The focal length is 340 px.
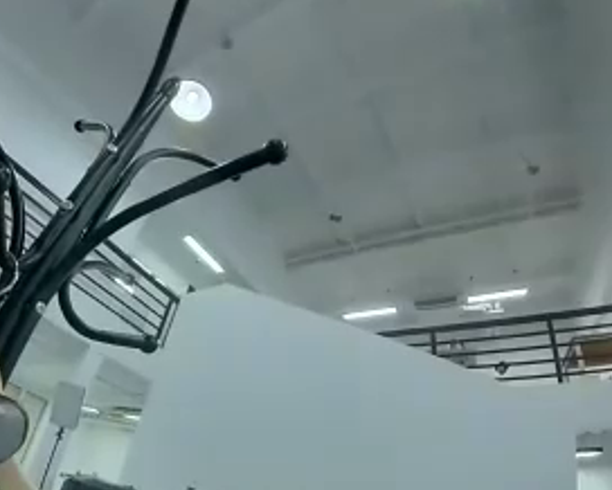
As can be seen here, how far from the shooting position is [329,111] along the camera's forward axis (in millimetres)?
4675

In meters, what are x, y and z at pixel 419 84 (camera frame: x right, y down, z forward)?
(1.448, -2.007, 4.321)

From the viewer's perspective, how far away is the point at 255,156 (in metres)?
0.30

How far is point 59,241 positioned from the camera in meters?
0.26

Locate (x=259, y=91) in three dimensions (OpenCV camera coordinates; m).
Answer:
(-0.527, -2.031, 4.454)

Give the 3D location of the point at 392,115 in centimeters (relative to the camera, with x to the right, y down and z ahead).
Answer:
(116.8, -171.2, 466.7)

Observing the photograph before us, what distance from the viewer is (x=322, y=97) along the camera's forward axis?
4.54 meters

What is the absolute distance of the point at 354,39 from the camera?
13.143 feet

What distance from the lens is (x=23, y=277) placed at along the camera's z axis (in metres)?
0.22

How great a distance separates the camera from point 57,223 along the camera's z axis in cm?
27.2

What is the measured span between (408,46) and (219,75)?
7.485ft

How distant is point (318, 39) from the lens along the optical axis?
13.196 ft

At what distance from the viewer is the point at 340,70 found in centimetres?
429.4
